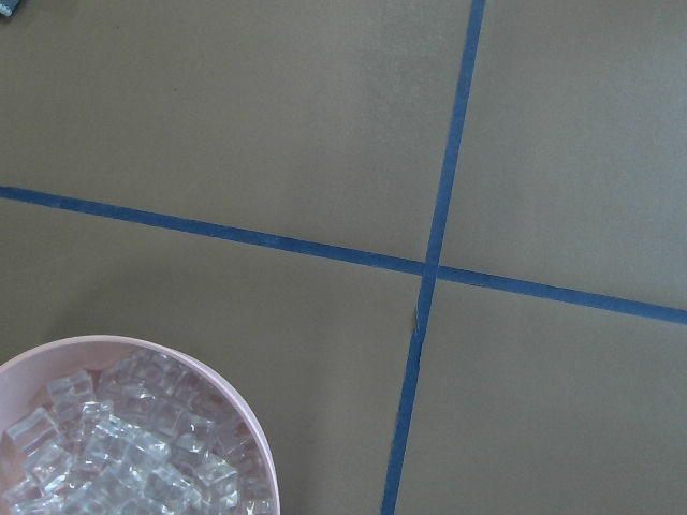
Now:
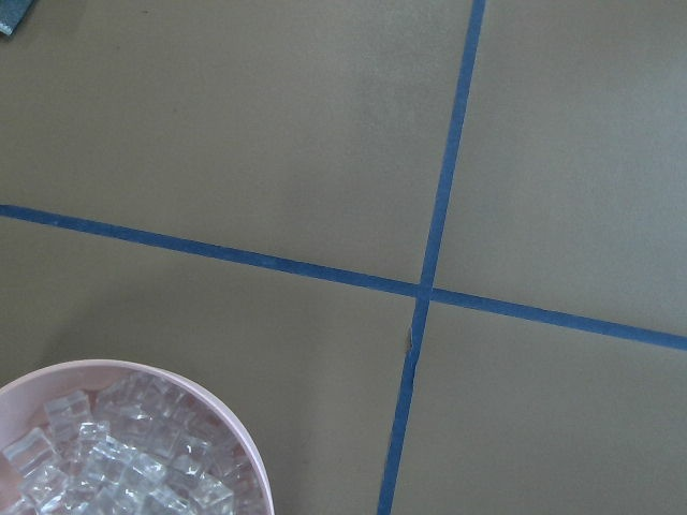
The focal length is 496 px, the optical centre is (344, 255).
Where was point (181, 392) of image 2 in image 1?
[184, 369]
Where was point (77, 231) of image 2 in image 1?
[79, 212]
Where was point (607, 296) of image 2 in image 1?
[617, 272]
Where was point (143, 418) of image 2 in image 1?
[146, 397]
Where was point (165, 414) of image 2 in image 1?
[168, 392]
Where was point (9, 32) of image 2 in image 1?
[8, 13]
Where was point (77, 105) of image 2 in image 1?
[77, 85]
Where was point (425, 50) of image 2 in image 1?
[429, 24]
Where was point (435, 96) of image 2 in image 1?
[439, 69]
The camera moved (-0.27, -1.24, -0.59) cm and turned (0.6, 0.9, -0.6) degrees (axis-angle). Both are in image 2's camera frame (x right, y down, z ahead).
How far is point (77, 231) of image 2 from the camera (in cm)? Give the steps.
Same point in image 1: (79, 212)
Lens distortion: small
Corrected for the turn = (79, 212) rotated by (-0.6, -0.9, 0.6) degrees = (70, 214)
Disparity in y = 214 - 231 = -17 px
Pixels from centre = 214 - 255 = -41 px
Depth = (focal length · move down - pixels from centre · move ahead) / disparity = (496 · (-1.24) - (-41) · (-0.59)) / (-17) = (-615.04 - 24.19) / (-17) = -639.23 / (-17) = 37.6 cm
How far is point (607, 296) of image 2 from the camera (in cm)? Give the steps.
Same point in image 1: (617, 272)
Lens distortion: small
Corrected for the turn = (617, 272) rotated by (-0.6, -0.9, 0.6) degrees = (607, 280)
Disparity in y = 280 - 296 = -16 px
Pixels from centre = 280 - 255 = 25 px
Depth = (focal length · move down - pixels from centre · move ahead) / disparity = (496 · (-1.24) - 25 · (-0.59)) / (-16) = (-615.04 - (-14.75)) / (-16) = -600.29 / (-16) = 37.5 cm
